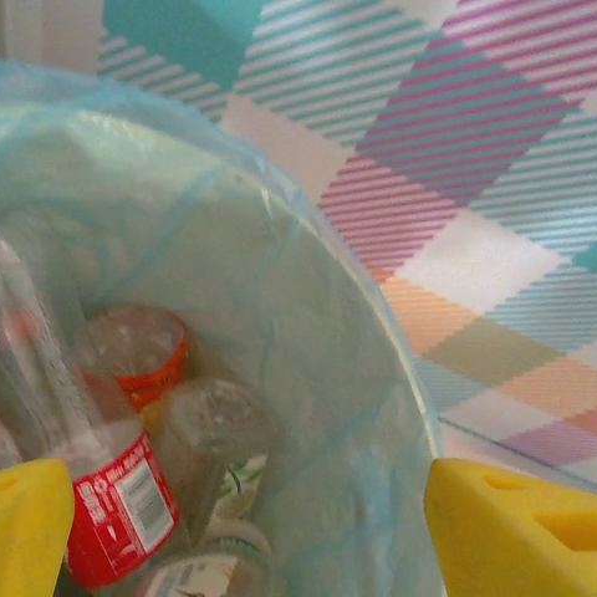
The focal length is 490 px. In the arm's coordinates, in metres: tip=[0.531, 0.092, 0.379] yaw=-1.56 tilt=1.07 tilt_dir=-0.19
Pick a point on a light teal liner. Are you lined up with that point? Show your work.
Light teal liner: at (352, 361)
Spot straight below the gripper: (132, 556)
Error right in the picture ≈ 0.073 m
Error up in the picture ≈ 0.070 m
Picture right, in the arm's axes = (cos(yaw), sin(yaw)) = (cos(-1.56), sin(-1.56)) = (0.011, -1.000)
Picture up, in the arm's axes = (-sin(yaw), cos(yaw)) = (1.000, 0.011)
Move = error right × picture right + error up × picture up = 0.073 × (0.011, -1.000) + 0.070 × (1.000, 0.011) = (0.071, -0.072) m
Target = tip + move = (0.531, 0.092) + (0.071, -0.072) = (0.602, 0.020) m
Length of the move = √(0.071² + (-0.072)²) = 0.101 m
Lined up (within 0.02 m)? 0.101 ≥ 0.02, so no
